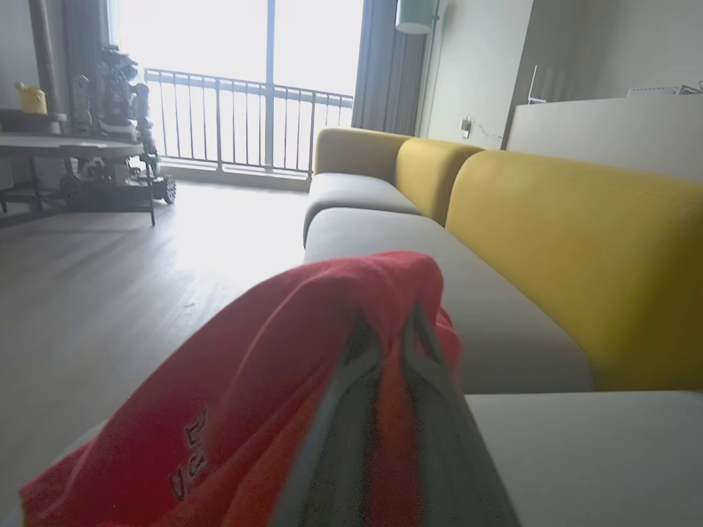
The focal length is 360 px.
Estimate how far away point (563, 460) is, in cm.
37.5
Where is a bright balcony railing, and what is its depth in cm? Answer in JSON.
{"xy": [230, 121], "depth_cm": 324.8}
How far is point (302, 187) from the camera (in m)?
3.344
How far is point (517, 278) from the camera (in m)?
1.013
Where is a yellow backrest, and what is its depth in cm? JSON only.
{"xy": [649, 257], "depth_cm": 63.1}
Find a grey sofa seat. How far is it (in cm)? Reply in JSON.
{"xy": [523, 357], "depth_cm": 66.6}
